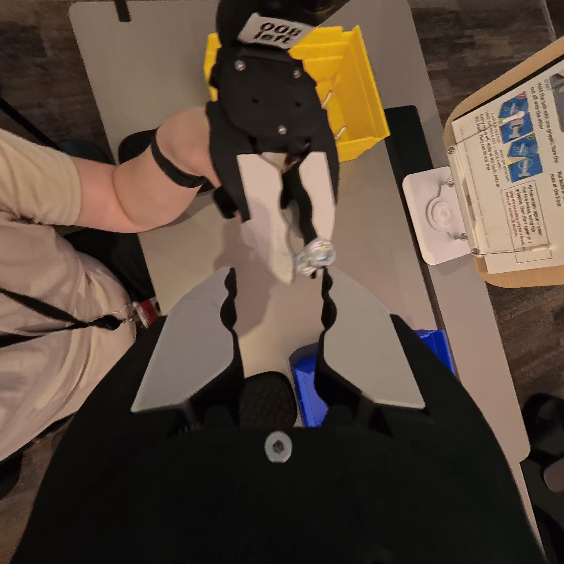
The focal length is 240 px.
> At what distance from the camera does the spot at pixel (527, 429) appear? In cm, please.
148.0 centimetres.
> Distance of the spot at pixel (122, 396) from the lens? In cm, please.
6.4 centimetres.
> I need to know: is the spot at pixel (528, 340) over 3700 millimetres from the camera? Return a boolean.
False
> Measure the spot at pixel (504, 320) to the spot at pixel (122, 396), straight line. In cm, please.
207.3 centimetres.
